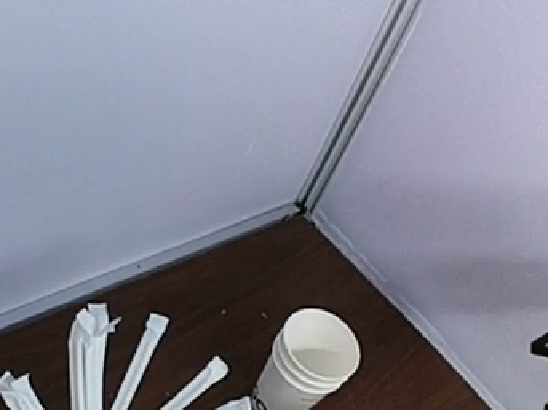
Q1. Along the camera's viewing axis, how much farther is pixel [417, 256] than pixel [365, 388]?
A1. 0.162 metres.

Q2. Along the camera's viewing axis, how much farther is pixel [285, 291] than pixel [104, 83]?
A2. 0.290 metres.

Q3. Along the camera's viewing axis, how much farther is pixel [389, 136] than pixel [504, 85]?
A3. 0.147 metres.

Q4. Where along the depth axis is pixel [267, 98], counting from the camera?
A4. 0.703 metres.

